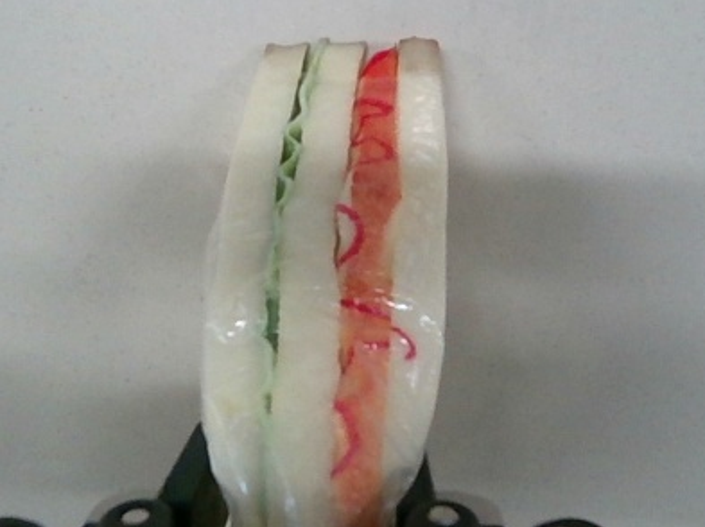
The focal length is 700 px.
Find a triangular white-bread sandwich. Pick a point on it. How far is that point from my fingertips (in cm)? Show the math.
Where the fingertips would meet: at (312, 457), depth: about 16.3 cm
Triangular white-bread sandwich: at (323, 352), depth: about 12.9 cm
Forward = object depth - fingertip depth = 12.9 - 16.3 = -3.4 cm
Right of the fingertips: about 0.5 cm
Down from the fingertips: about -3.1 cm
Straight-line distance = sqrt(forward^2 + right^2 + down^2) = sqrt((-3.4)^2 + 0.5^2 + (-3.1)^2) = 4.6 cm
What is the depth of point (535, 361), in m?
0.21
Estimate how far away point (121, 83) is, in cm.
19.0
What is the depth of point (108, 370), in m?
0.21
